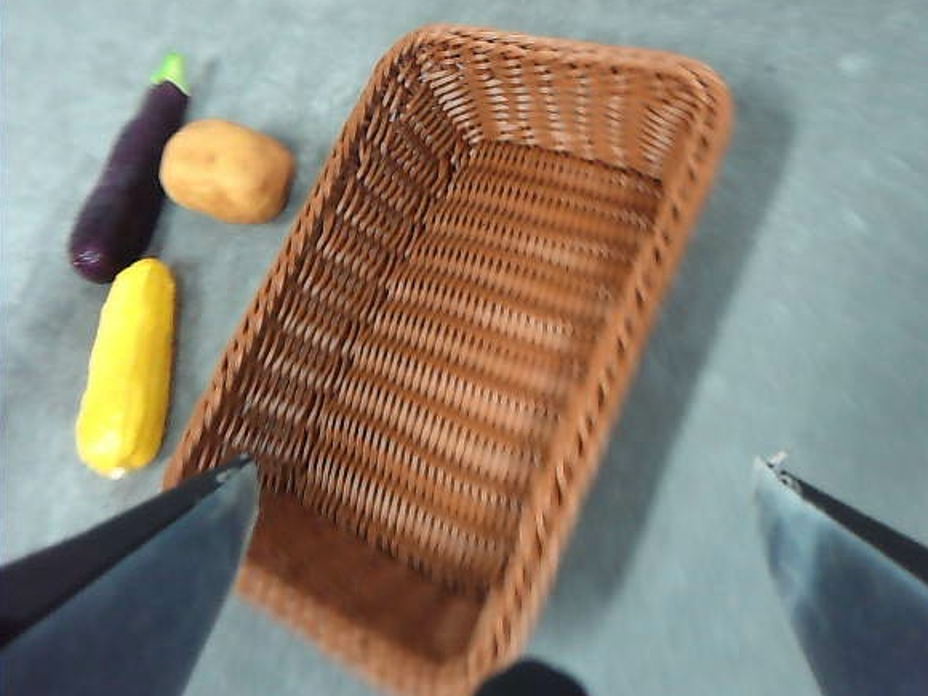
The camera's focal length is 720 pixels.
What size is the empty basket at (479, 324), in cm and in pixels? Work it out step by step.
Real size: about 28.8 cm
Opposite edges: (310, 638), (570, 41)
Apparent size = sqrt((570 - 310)^2 + (638 - 41)^2) = 651 px
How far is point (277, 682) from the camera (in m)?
0.358
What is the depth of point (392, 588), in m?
0.317
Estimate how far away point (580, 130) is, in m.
0.373
